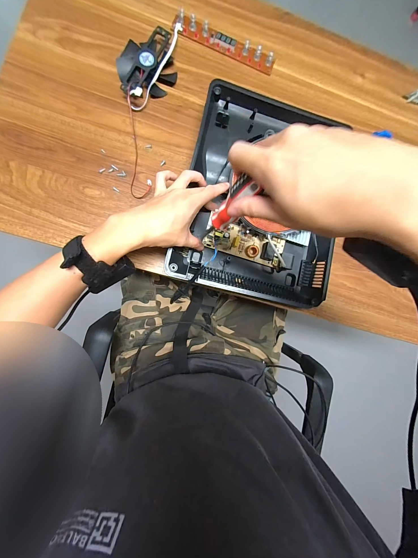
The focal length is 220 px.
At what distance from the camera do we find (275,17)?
0.466 m

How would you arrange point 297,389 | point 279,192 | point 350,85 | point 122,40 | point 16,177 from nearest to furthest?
point 279,192, point 16,177, point 122,40, point 350,85, point 297,389

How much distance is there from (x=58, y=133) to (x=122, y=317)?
0.390 m

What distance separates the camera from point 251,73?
44.8 centimetres

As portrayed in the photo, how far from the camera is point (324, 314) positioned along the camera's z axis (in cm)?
43.7

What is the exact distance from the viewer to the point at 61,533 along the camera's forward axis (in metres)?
0.171

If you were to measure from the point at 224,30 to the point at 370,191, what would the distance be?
53.7cm

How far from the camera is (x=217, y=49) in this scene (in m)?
0.438

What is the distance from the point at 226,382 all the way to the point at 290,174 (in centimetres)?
39.0

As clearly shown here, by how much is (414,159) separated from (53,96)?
20.87 inches

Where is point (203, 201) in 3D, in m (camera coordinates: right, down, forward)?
(-0.009, -0.112, 0.326)

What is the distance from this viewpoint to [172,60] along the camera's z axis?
0.424m

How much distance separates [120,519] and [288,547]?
139mm

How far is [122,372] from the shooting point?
52.9cm

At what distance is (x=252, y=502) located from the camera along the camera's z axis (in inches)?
8.29

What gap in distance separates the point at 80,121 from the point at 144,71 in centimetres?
14.6

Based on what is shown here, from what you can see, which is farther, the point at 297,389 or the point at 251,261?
the point at 297,389

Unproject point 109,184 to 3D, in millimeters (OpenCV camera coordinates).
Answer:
(-178, -167, 395)

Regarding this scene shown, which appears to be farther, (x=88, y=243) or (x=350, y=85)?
(x=350, y=85)

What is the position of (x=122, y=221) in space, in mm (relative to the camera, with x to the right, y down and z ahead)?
(-110, -73, 282)

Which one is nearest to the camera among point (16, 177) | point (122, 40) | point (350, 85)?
point (16, 177)

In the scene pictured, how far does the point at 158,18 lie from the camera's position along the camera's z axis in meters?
0.429

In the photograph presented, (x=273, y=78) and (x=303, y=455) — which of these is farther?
(x=273, y=78)
